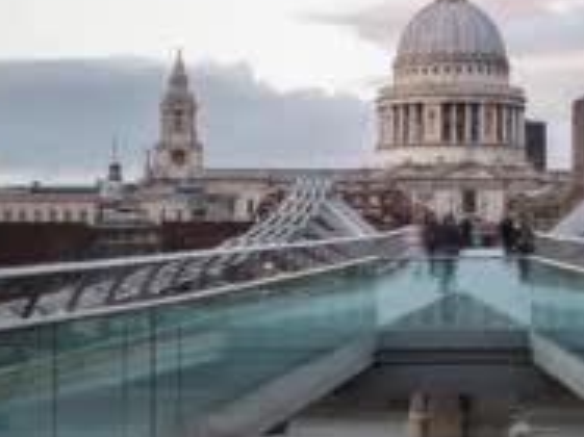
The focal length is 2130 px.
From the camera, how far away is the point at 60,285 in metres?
14.9

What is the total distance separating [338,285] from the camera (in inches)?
844

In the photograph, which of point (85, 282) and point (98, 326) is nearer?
point (98, 326)

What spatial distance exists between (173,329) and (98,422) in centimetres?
173

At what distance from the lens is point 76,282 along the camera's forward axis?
14474 millimetres

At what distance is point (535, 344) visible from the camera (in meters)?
24.7

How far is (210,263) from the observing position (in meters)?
18.2

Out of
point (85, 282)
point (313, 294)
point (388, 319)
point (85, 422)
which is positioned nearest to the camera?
point (85, 422)

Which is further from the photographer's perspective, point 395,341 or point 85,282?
point 395,341

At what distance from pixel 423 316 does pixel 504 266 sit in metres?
7.54

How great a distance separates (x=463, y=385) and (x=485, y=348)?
0.52 metres

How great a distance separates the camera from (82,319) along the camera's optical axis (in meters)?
10.6

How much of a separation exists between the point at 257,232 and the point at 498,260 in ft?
32.3

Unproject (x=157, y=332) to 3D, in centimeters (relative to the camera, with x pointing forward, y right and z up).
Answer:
(1227, -76, -65)

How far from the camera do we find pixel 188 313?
13114mm

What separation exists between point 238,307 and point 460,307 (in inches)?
421

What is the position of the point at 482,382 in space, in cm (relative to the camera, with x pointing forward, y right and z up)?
(2547, 228, -196)

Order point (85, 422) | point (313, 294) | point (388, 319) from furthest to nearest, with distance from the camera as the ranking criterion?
1. point (388, 319)
2. point (313, 294)
3. point (85, 422)

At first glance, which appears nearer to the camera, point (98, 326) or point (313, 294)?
point (98, 326)

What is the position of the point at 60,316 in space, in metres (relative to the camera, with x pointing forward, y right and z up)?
(10.17, -1.08, -0.46)

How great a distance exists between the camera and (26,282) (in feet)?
44.4

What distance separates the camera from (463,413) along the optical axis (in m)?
38.1

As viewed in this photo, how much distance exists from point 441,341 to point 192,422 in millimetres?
12253
